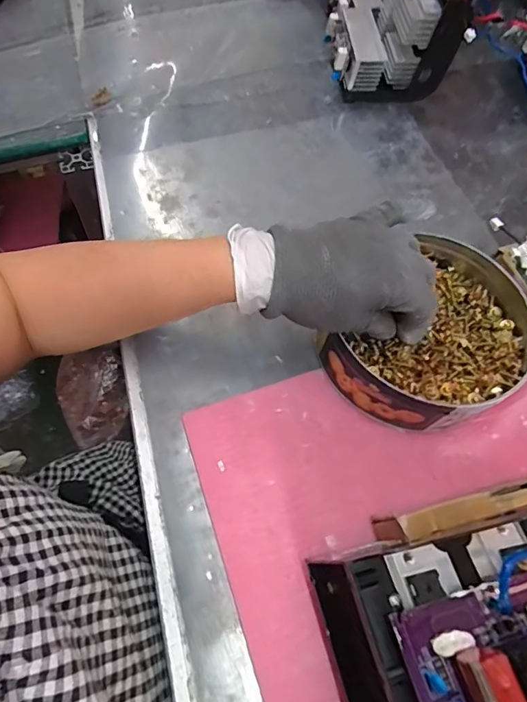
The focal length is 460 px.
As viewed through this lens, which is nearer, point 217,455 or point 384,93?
point 217,455

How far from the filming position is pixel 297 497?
349 mm

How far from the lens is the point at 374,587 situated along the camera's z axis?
24.8 cm

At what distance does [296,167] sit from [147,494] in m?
0.359

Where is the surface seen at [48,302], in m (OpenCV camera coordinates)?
(-0.152, -0.034, 0.304)

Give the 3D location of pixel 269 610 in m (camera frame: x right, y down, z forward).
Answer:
(0.001, 0.162, 0.320)

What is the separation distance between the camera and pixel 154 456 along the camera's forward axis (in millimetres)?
356

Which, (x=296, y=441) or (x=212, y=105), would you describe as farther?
(x=212, y=105)

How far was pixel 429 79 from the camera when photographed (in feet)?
1.672

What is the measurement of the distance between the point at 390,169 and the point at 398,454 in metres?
0.303

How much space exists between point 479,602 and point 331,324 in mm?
160

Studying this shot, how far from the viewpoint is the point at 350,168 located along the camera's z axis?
1.610 ft

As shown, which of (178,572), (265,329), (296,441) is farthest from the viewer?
(265,329)

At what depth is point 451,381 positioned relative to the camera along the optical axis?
1.151ft

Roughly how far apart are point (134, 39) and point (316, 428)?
565 millimetres

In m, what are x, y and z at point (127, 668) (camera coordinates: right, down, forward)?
(-0.075, 0.168, 0.264)

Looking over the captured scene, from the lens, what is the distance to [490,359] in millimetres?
369

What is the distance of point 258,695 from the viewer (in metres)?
0.312

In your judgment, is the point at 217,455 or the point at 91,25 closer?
the point at 217,455

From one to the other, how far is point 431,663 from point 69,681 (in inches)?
6.19

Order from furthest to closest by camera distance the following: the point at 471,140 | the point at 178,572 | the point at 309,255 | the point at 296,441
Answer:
1. the point at 471,140
2. the point at 296,441
3. the point at 178,572
4. the point at 309,255

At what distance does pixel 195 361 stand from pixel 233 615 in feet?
0.584

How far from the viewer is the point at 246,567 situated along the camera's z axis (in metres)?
0.330
